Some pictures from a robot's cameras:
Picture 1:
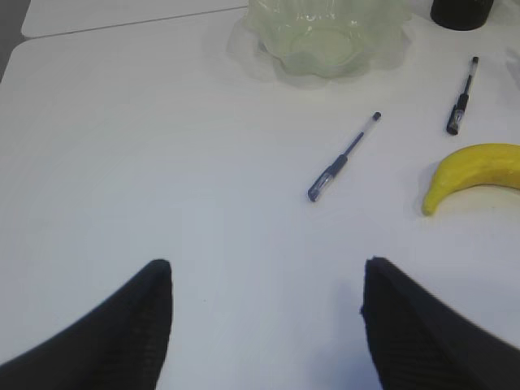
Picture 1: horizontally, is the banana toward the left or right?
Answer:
Right
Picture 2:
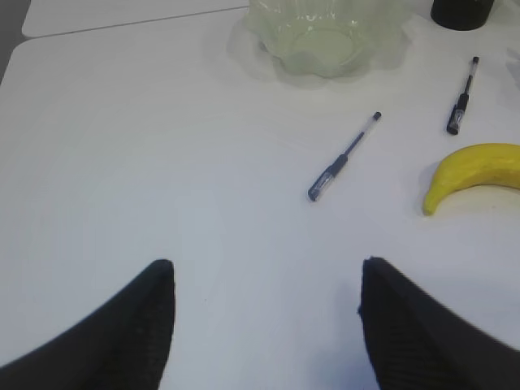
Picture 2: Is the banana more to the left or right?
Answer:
Right
